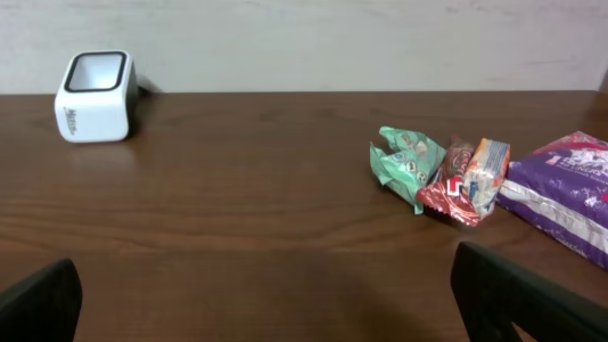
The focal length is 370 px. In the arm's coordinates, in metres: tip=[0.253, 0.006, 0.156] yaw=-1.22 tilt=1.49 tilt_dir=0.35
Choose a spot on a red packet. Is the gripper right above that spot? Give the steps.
Red packet: pixel (448, 194)
Spot straight below the gripper: below the image
Offset right in the image ≈ 0.165 m
Offset up in the image ≈ 0.196 m
Image right, in the arm's axes = (cos(yaw), sin(yaw)) = (cos(-1.22), sin(-1.22)) = (0.344, -0.939)
Image up, in the arm's axes = (-sin(yaw), cos(yaw)) = (0.939, 0.344)
Move = offset right × image right + offset up × image up = 0.165 × (0.344, -0.939) + 0.196 × (0.939, 0.344) = (0.241, -0.088) m
Target = tip + move = (0.253, 0.006) + (0.241, -0.088) = (0.494, -0.082) m
Distance to move = √(0.241² + (-0.088)²) = 0.257 m
Lined up (within 0.02 m)? 0.257 ≥ 0.02, so no
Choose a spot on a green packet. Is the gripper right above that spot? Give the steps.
Green packet: pixel (404, 162)
Spot straight below the gripper: below the image
Offset right in the image ≈ 0.142 m
Offset up in the image ≈ 0.243 m
Image right, in the arm's axes = (cos(yaw), sin(yaw)) = (cos(-1.22), sin(-1.22)) = (0.344, -0.939)
Image up, in the arm's axes = (-sin(yaw), cos(yaw)) = (0.939, 0.344)
Move = offset right × image right + offset up × image up = 0.142 × (0.344, -0.939) + 0.243 × (0.939, 0.344) = (0.277, -0.050) m
Target = tip + move = (0.253, 0.006) + (0.277, -0.050) = (0.530, -0.044) m
Distance to move = √(0.277² + (-0.050)²) = 0.281 m
Lined up (within 0.02 m)? 0.281 ≥ 0.02, so no
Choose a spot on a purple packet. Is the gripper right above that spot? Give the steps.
Purple packet: pixel (578, 192)
Spot straight below the gripper: below the image
Offset right in the image ≈ 0.262 m
Offset up in the image ≈ 0.180 m
Image right, in the arm's axes = (cos(yaw), sin(yaw)) = (cos(-1.22), sin(-1.22)) = (0.344, -0.939)
Image up, in the arm's axes = (-sin(yaw), cos(yaw)) = (0.939, 0.344)
Move = offset right × image right + offset up × image up = 0.262 × (0.344, -0.939) + 0.180 × (0.939, 0.344) = (0.259, -0.184) m
Target = tip + move = (0.253, 0.006) + (0.259, -0.184) = (0.512, -0.178) m
Distance to move = √(0.259² + (-0.184)²) = 0.318 m
Lined up (within 0.02 m)? 0.318 ≥ 0.02, so no
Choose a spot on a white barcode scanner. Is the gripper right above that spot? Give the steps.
White barcode scanner: pixel (96, 96)
Spot straight below the gripper: below the image
Offset right in the image ≈ -0.199 m
Offset up in the image ≈ 0.355 m
Image right, in the arm's axes = (cos(yaw), sin(yaw)) = (cos(-1.22), sin(-1.22)) = (0.344, -0.939)
Image up, in the arm's axes = (-sin(yaw), cos(yaw)) = (0.939, 0.344)
Move = offset right × image right + offset up × image up = -0.199 × (0.344, -0.939) + 0.355 × (0.939, 0.344) = (0.265, 0.309) m
Target = tip + move = (0.253, 0.006) + (0.265, 0.309) = (0.518, 0.315) m
Distance to move = √(0.265² + 0.309²) = 0.407 m
Lined up (within 0.02 m)? 0.407 ≥ 0.02, so no
